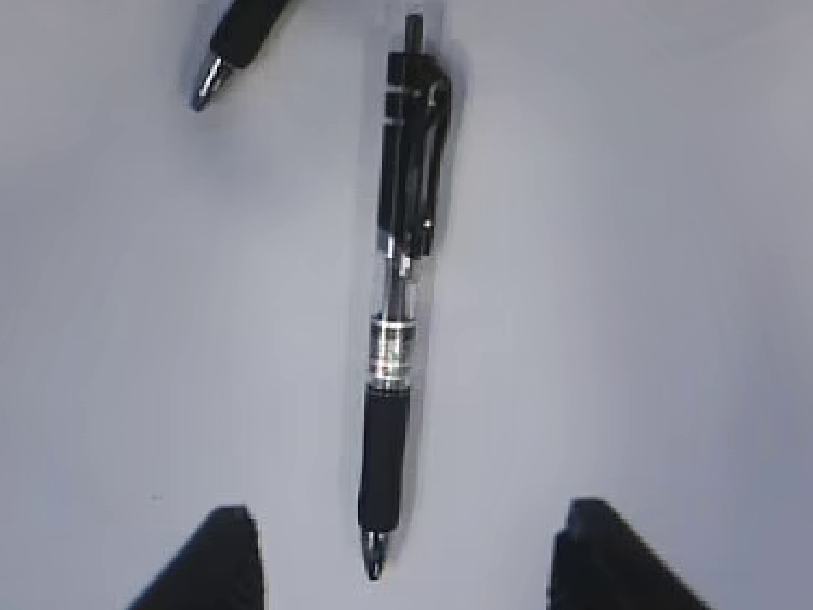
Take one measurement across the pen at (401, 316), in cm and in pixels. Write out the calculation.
True span ≈ 14.3 cm
Edges: (381, 575), (424, 38)
Apparent span = sqrt((424 - 381)^2 + (575 - 38)^2) = 539 px
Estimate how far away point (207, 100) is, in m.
0.271
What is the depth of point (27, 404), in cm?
31.6
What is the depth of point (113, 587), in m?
0.323
